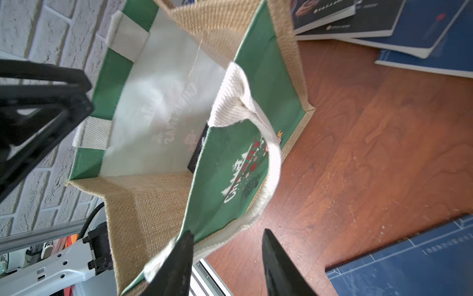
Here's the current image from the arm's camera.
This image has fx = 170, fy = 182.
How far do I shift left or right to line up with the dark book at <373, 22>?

201 mm to the right.

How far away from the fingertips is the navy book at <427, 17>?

346 mm.

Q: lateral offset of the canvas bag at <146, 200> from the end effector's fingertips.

119 mm to the left.

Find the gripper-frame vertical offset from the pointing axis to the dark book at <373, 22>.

131 mm up.

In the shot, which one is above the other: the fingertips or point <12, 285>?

The fingertips.

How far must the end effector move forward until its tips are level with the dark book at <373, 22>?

225 mm.

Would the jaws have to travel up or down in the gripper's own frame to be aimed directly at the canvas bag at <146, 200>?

Down.

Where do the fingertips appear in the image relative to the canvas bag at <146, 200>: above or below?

Below.

